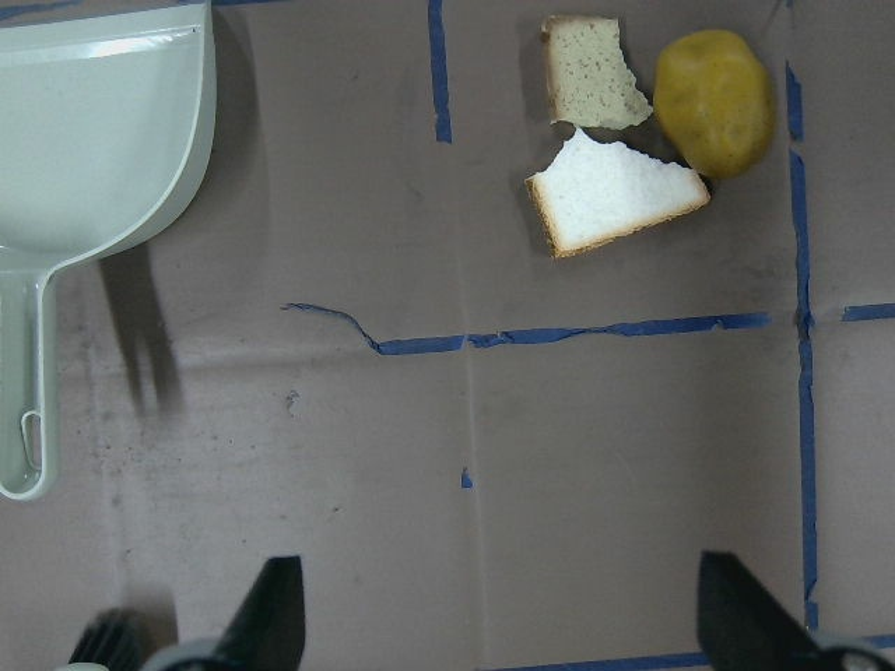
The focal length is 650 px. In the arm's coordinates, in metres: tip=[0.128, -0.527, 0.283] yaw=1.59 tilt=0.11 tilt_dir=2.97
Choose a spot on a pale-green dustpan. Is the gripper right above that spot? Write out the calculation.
Pale-green dustpan: at (106, 98)
Where the gripper would land: (461, 417)
Gap right in the picture: about -0.229 m
Gap up in the picture: about 0.217 m
Picture right, in the arm's axes = (cos(yaw), sin(yaw)) = (cos(1.59), sin(1.59)) = (-0.019, 1.000)
Picture up, in the arm's axes = (-sin(yaw), cos(yaw)) = (-1.000, -0.019)
Move = gap right * picture right + gap up * picture up = -0.229 * (-0.019, 1.000) + 0.217 * (-1.000, -0.019) = (-0.213, -0.233) m
Goal = tip + move = (0.128, -0.527) + (-0.213, -0.233) = (-0.085, -0.760) m
Distance to move = sqrt((-0.213)^2 + (-0.233)^2) = 0.316 m
Lined up (within 0.02 m)? 0.316 >= 0.02, so no
